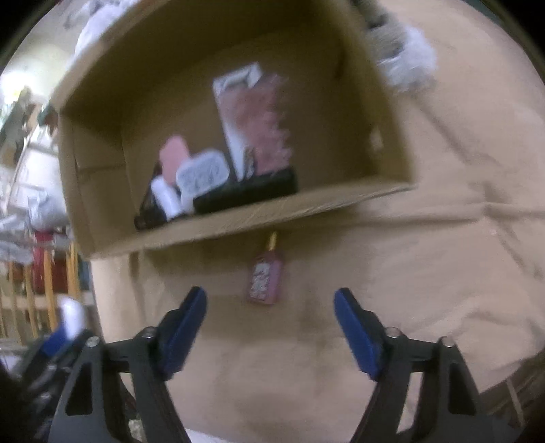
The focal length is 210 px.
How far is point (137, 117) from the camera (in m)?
0.199
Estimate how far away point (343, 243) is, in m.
0.161
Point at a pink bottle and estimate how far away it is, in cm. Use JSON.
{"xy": [267, 268], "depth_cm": 17.2}
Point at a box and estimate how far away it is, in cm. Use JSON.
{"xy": [140, 87], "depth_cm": 16.7}
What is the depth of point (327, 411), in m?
0.140
